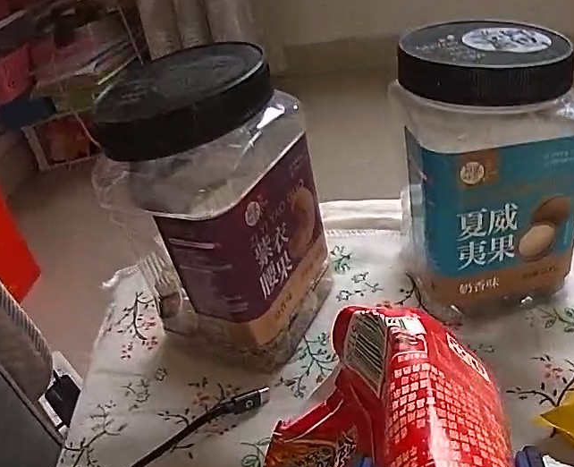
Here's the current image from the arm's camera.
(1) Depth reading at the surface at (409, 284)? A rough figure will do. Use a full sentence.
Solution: The surface at (409, 284) is at a depth of 348 mm.
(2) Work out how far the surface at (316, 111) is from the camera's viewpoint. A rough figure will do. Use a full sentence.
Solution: Measured from the camera, the surface at (316, 111) is 1316 mm away.
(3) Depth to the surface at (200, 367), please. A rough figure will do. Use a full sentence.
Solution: The estimated depth of the surface at (200, 367) from the camera is 332 mm.
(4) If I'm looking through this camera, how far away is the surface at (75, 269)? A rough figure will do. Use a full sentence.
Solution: The camera depth at the surface at (75, 269) is 1030 mm.
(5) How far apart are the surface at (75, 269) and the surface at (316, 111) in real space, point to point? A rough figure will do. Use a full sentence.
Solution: distance from the surface at (75, 269) to the surface at (316, 111) is roughly 657 mm
